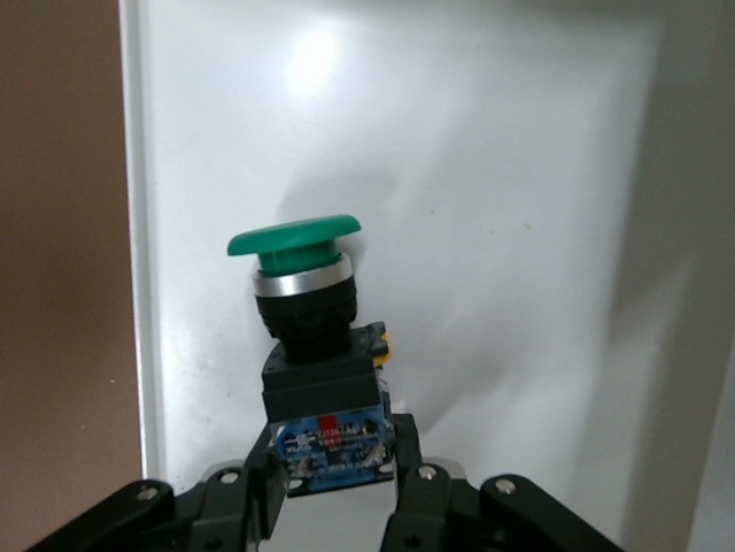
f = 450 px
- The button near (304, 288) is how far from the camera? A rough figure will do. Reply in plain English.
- I'd estimate 0.12 meters.
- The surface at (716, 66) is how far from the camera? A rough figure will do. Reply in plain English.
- I'd estimate 0.15 meters.
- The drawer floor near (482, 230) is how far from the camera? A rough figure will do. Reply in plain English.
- I'd estimate 0.16 meters.
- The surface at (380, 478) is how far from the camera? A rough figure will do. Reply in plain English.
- I'd estimate 0.13 meters.
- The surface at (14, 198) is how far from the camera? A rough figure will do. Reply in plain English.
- I'd estimate 0.24 meters.
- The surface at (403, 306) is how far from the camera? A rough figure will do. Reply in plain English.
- I'd estimate 0.16 meters.
